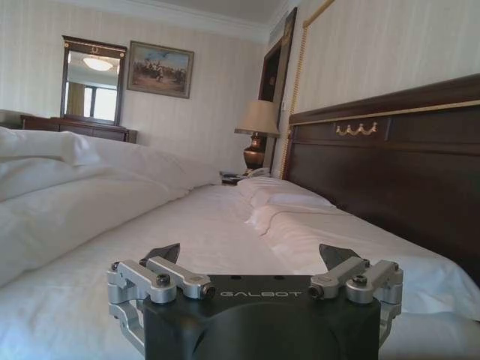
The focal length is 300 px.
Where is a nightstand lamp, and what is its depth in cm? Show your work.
Location: (259, 123)
Opposite edges: (243, 157), (272, 102)
Span in the image = √((272 − 243)² + (157 − 102)²) = 62 px
Actual span ≈ 57.0 cm
Depth = focal length × actual span ÷ span in the image = 300 × 57.0 ÷ 62 = 275.8 cm
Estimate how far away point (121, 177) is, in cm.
106.6
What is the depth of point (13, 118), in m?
3.126
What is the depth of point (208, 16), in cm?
373.2
